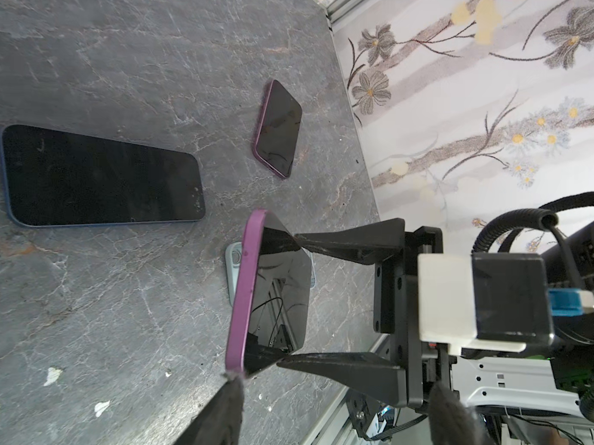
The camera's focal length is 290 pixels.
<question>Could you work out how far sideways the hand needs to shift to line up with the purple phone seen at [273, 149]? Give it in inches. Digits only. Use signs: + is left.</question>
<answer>3.5</answer>
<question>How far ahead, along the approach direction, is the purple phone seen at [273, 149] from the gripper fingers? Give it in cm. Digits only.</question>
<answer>37.4</answer>
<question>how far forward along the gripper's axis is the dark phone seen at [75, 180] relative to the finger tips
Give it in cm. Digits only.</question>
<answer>15.9</answer>
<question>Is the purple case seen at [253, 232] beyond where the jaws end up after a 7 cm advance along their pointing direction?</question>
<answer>no</answer>
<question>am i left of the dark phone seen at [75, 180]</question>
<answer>no</answer>
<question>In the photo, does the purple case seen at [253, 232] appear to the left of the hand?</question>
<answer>yes</answer>
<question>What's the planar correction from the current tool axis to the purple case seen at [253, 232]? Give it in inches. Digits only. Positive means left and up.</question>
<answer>[1.4, 1.2]</answer>
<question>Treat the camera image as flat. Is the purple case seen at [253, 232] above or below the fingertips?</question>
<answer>above</answer>
